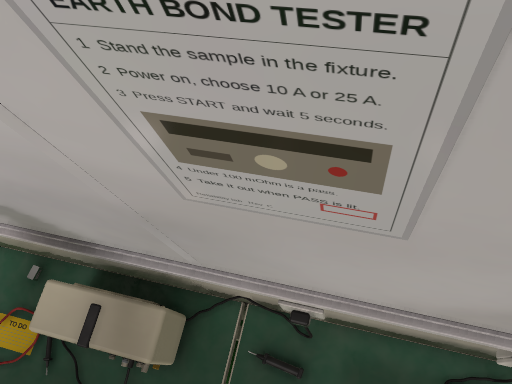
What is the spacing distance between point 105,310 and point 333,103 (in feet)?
2.908

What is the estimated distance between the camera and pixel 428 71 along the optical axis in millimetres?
187

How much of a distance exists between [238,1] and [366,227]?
261 millimetres

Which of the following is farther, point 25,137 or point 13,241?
point 13,241

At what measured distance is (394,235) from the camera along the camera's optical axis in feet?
1.298

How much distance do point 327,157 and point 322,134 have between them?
0.029 metres

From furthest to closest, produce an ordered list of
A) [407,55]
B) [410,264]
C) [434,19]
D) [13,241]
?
[13,241] > [410,264] > [407,55] > [434,19]

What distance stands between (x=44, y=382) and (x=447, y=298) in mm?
966

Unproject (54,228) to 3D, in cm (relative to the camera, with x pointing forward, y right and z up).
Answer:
(84.1, -36.6, -6.6)

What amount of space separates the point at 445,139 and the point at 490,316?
1.629ft

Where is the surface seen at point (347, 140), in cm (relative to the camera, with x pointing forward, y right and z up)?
(25.7, 5.1, 2.9)

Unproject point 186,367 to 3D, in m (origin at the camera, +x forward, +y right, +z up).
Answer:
(1.065, -0.160, -0.403)

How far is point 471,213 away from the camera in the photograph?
31.5cm

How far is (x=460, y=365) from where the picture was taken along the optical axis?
3.189ft

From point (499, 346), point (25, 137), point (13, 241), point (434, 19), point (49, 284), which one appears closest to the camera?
point (434, 19)

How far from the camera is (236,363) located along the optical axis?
104.9cm

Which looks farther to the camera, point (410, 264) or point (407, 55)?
point (410, 264)

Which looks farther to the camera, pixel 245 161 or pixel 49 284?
pixel 49 284

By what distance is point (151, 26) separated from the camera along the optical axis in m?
0.203

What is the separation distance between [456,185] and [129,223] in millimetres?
461

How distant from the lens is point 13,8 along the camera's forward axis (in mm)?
217

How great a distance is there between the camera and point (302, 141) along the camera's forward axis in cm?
27.2

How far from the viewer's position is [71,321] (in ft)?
3.234
